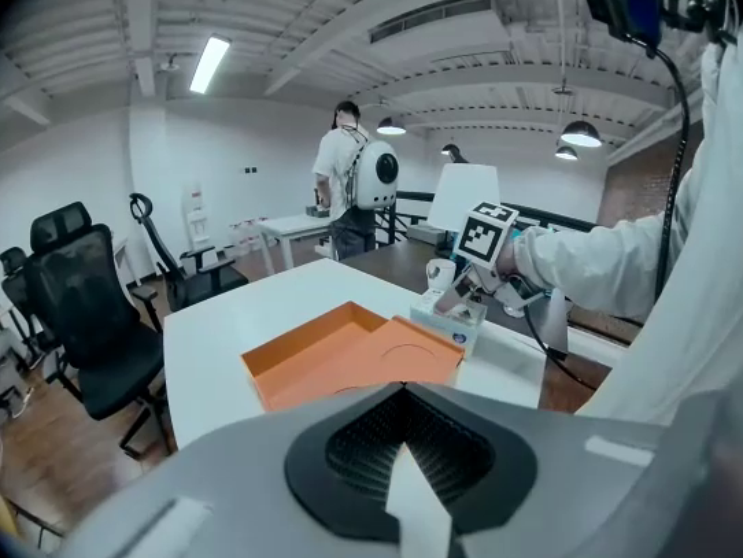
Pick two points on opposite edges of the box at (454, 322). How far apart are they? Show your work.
Actual span ≈ 13.2 cm
Edge pixels: (411, 307), (479, 332)
Apparent span = √((479 − 411)² + (332 − 307)²) = 72 px
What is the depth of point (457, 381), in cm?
32.4
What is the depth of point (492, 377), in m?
0.328
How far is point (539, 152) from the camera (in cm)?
306.1
